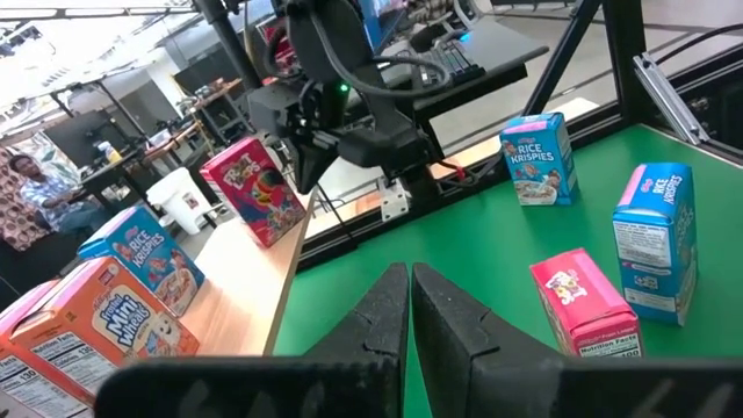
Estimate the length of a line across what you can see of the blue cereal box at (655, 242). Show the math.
Physical span ≈ 13.7 cm
Opposite edges: (651, 164), (659, 319)
Span in the image = √((659 - 651)² + (319 - 164)²) = 155 px
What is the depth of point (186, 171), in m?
3.570
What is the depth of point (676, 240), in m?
0.281
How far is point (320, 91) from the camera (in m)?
0.366
